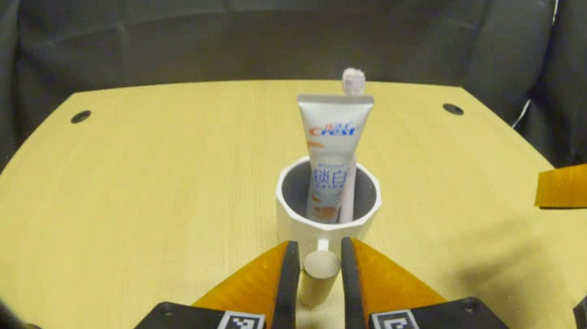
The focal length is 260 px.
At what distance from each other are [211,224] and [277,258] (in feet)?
0.732

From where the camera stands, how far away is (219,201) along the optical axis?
0.357 metres

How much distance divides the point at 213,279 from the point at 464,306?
0.885 feet

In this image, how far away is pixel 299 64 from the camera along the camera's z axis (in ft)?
2.088

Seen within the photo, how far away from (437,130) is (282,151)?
33.1cm

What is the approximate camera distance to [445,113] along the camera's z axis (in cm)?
55.1

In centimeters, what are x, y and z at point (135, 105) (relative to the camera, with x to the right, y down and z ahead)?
(-40.4, -15.4, 55.4)

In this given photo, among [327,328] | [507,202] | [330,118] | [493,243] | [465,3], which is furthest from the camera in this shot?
[465,3]

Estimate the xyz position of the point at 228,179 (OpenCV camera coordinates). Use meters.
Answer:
(-0.100, 0.028, 0.391)

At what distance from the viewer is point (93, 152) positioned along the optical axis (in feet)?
1.355

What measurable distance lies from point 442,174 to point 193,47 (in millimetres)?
655

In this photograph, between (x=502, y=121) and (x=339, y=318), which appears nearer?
(x=339, y=318)

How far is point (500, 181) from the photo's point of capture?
357mm

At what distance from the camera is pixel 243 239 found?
31.3 centimetres

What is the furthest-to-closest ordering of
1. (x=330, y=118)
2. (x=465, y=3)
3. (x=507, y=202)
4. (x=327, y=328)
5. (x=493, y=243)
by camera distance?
1. (x=465, y=3)
2. (x=507, y=202)
3. (x=493, y=243)
4. (x=327, y=328)
5. (x=330, y=118)

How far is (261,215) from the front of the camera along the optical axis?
34.2 centimetres

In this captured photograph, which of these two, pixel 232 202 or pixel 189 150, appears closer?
pixel 232 202

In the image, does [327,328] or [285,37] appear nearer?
[327,328]

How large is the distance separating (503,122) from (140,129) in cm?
90.4

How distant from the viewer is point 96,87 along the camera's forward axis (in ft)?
2.019

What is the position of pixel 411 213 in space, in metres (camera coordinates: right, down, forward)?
(0.160, 0.081, 0.328)

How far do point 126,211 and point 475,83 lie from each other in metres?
1.003

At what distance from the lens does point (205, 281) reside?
26.4cm
